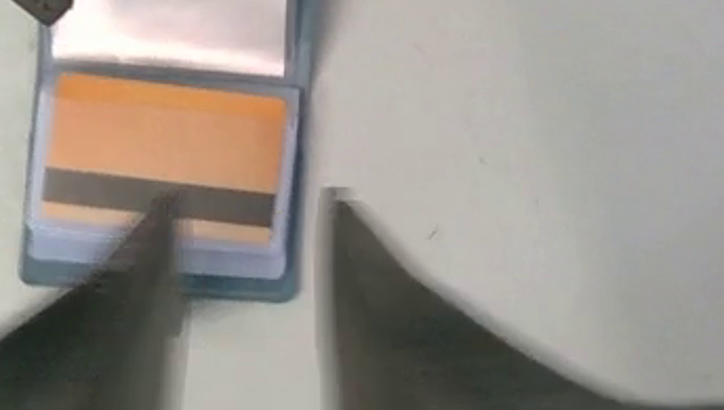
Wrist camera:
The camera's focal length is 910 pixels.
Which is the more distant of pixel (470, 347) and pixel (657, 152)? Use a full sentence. Seen from the camera, of pixel (470, 347) and pixel (657, 152) the further one is pixel (657, 152).
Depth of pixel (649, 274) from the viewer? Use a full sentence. The camera is separated from pixel (649, 274) by 36 cm.
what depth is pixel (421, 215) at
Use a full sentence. Seen from the camera, pixel (421, 215) lies at a depth of 35 cm.
